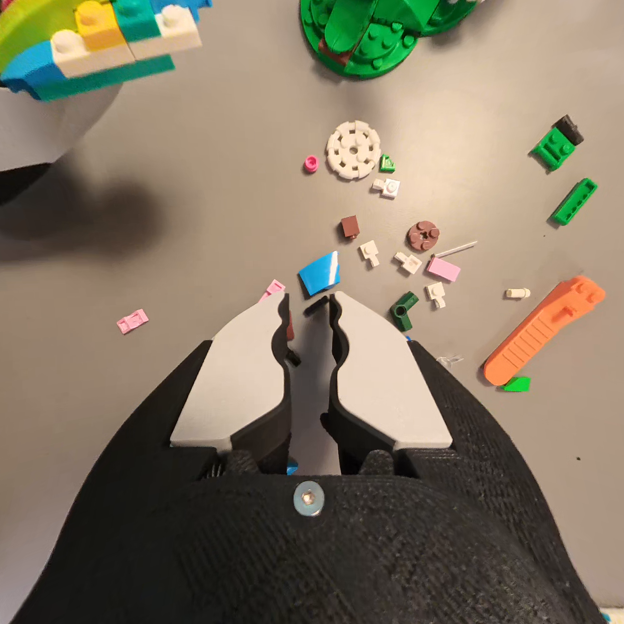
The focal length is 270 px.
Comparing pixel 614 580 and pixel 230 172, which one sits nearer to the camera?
pixel 230 172

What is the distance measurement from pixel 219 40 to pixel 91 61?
0.118m

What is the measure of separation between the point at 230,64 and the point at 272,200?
7.3 centimetres

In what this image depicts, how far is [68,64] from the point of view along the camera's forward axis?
0.198 feet

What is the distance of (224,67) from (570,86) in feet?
0.593

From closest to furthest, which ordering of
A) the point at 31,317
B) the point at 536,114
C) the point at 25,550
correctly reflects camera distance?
1. the point at 536,114
2. the point at 31,317
3. the point at 25,550

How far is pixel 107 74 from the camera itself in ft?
0.211

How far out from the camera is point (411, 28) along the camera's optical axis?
0.133 metres

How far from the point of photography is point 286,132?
147 mm

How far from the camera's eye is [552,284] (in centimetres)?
15.3

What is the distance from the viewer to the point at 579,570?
174 millimetres

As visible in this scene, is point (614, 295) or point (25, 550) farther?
point (25, 550)

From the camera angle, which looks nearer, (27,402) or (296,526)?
(296,526)

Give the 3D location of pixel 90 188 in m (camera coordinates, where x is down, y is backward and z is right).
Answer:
(-0.071, -0.153, -0.127)

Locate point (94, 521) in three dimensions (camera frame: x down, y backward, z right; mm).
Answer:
(39, -50, -41)

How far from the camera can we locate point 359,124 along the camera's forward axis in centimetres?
14.1

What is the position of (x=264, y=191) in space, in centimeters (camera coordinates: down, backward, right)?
(-6.8, -15.1, -2.7)

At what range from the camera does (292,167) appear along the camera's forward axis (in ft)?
0.489

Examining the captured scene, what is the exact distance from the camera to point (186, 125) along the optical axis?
0.484 feet

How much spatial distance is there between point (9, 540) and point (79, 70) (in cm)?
28.7

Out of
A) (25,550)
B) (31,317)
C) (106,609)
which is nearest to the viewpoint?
(106,609)

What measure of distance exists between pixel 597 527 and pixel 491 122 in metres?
0.252

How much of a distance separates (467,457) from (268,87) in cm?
18.4
